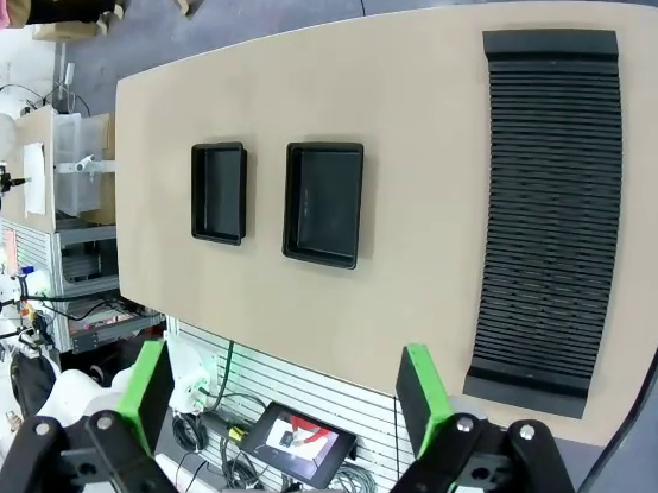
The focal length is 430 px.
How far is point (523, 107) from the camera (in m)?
0.455
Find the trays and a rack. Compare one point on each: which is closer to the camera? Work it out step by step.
Trays: at (323, 203), depth ~ 68.9 cm
Rack: at (546, 206), depth ~ 45.5 cm
Comparison: 45.5 < 68.9
Closer: rack
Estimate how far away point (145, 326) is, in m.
2.340
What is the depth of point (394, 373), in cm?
63.8
